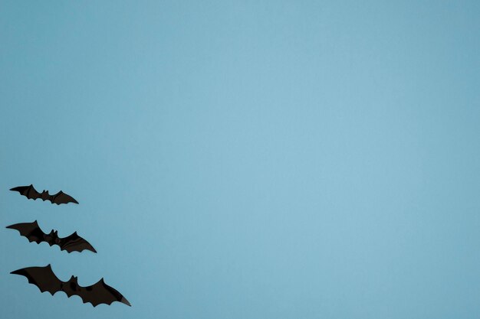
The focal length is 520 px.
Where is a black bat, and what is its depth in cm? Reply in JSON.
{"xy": [70, 287], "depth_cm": 50.5}
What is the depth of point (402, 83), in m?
0.430
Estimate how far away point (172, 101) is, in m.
0.475
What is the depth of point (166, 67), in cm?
47.7
